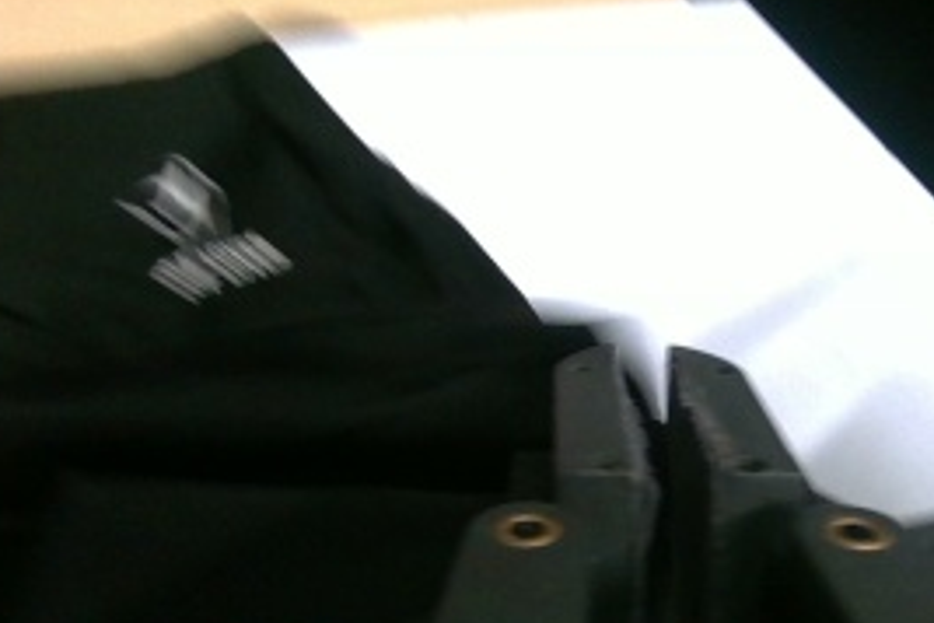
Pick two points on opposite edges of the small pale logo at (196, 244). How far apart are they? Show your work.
Physical size: about 3.6 cm
Opposite edges: (137, 182), (236, 286)
Size in the image = sqrt((236 - 137)^2 + (286 - 182)^2) = 144 px
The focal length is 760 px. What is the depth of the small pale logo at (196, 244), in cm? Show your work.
Distance = focal length * physical size / size in the image = 760 * 3.6 / 144 = 19.0 cm
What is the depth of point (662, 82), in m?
0.350
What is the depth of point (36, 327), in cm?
17.0
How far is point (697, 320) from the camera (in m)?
0.274
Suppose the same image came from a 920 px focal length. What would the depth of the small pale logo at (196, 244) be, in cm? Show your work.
Distance = focal length * physical size / size in the image = 920 * 3.6 / 144 = 23.0 cm
